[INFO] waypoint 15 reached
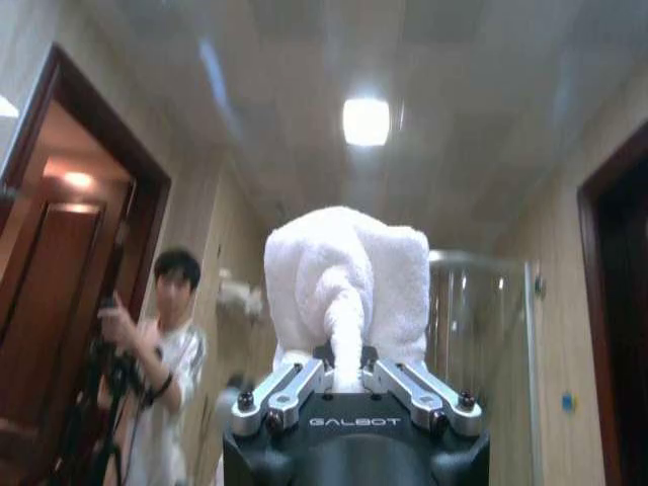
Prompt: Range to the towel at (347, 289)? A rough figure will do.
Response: approximately 0.2 m

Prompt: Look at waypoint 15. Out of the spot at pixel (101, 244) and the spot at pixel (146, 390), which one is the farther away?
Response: the spot at pixel (101, 244)

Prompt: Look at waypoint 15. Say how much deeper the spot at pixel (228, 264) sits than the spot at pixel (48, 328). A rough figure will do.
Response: approximately 0.5 m

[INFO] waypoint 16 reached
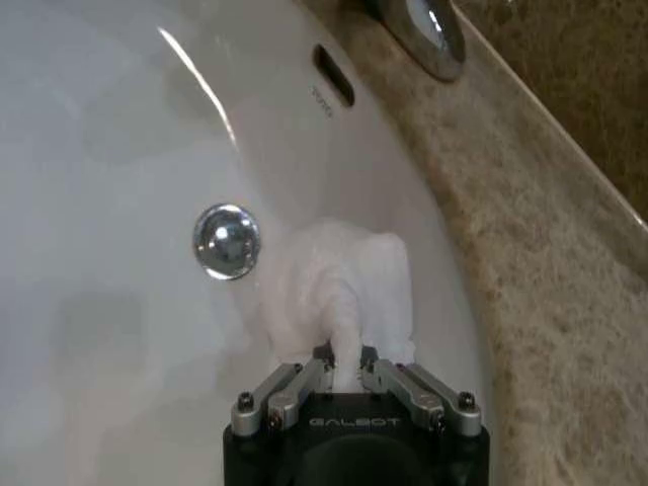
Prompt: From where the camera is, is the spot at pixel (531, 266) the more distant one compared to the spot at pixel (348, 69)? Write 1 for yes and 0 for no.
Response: 0

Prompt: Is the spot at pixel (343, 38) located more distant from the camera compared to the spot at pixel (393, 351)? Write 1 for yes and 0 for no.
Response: 1

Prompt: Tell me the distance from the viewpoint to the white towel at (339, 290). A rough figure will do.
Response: approximately 0.2 m

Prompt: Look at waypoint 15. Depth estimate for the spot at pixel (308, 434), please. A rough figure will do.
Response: approximately 0.1 m

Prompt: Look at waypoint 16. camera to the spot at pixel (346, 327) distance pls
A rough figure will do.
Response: approximately 0.2 m

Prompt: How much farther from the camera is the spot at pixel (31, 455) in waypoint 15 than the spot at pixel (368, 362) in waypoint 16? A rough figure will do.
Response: 1.3 m

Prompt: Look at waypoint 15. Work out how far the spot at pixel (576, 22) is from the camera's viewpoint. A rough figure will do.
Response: approximately 1.2 m

